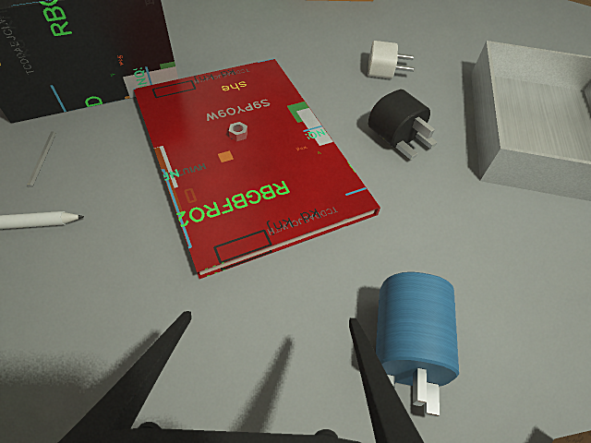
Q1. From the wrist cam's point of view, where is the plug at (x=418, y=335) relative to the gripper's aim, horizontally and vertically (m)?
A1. 0.068 m right, 0.017 m down

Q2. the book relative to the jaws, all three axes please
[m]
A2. 0.022 m left, 0.048 m up, 0.130 m forward

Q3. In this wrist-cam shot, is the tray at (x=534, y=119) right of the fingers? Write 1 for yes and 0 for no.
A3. 1

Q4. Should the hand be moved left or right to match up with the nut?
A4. Left

